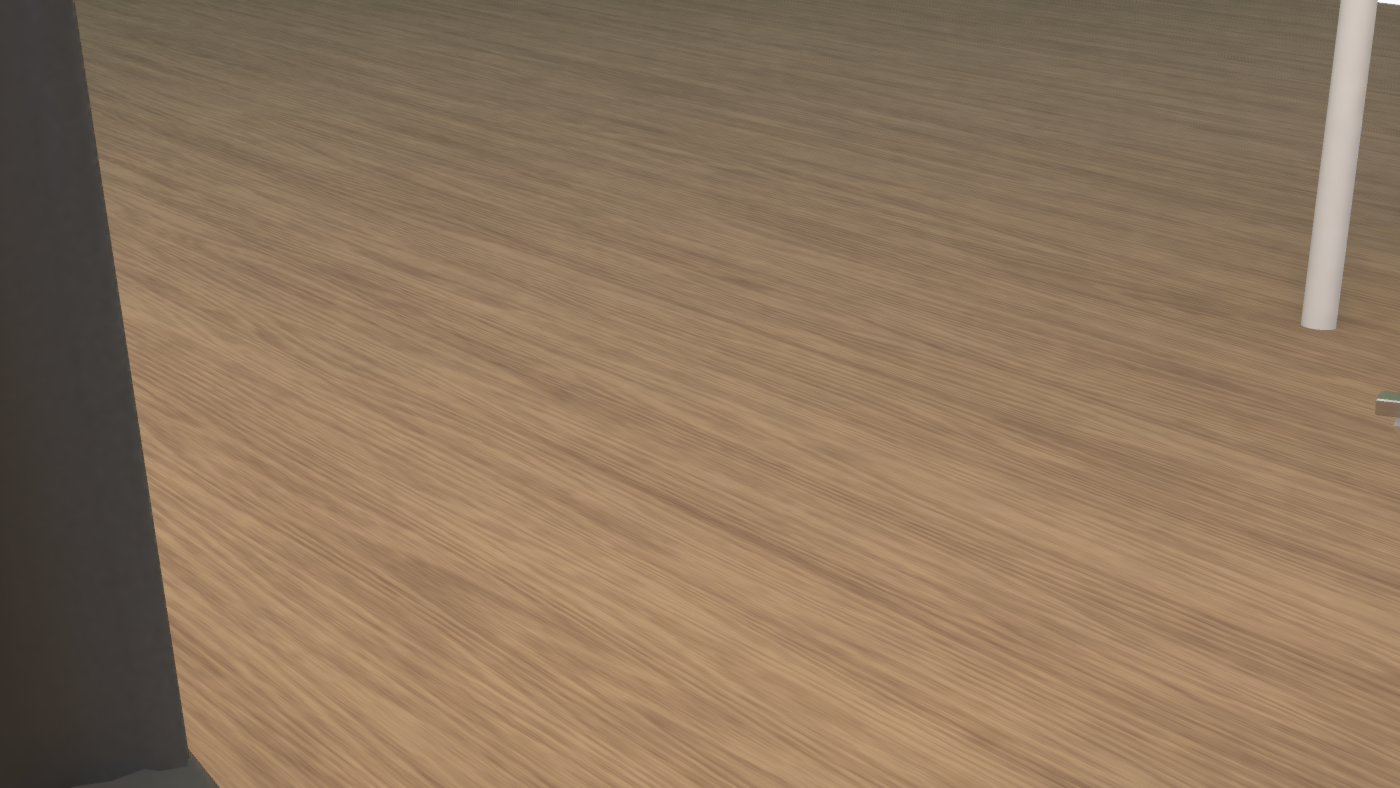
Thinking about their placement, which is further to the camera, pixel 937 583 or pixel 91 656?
pixel 937 583

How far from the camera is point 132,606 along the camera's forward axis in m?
0.499

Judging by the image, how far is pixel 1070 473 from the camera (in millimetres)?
1403

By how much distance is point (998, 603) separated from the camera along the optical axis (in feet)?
3.821

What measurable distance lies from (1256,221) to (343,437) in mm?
1246

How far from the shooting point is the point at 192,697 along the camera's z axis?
99.1 cm

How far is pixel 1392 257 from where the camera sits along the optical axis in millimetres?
2180

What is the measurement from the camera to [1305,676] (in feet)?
3.568

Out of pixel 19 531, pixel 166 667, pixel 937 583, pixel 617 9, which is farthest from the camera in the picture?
pixel 617 9

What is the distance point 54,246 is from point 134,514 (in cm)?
6.5

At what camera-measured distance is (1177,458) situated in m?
1.449

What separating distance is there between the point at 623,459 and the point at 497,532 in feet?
0.540

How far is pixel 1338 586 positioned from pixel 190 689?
23.89 inches

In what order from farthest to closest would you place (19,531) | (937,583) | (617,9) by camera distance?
(617,9) > (937,583) > (19,531)

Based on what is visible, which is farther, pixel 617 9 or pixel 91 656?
pixel 617 9

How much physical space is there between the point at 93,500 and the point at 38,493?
0.013 meters

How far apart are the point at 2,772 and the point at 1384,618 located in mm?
847

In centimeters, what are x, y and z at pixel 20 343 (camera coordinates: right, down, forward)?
(-13.9, -1.0, 46.8)

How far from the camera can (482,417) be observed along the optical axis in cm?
145.5

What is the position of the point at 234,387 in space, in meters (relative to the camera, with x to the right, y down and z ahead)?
(-0.305, -0.004, 1.493)

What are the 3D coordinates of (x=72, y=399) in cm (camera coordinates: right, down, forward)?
(-13.1, 0.1, 47.8)

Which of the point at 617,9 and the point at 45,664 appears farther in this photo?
the point at 617,9

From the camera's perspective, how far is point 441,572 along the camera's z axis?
3.822 ft
